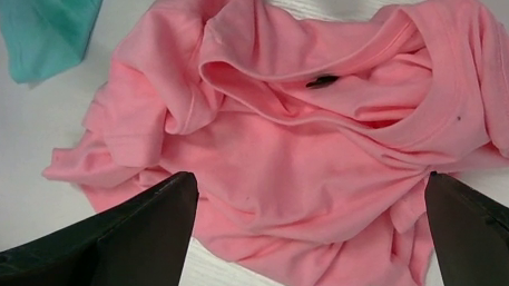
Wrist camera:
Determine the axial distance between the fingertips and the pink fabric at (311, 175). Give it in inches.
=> About 3.6 inches along the axis.
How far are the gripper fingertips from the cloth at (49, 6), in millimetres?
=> It's 392 millimetres.
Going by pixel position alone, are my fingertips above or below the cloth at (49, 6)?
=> In the 2D image, the fingertips are below the cloth at (49, 6).
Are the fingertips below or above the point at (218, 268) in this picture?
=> The fingertips appear above the point at (218, 268) in the picture.
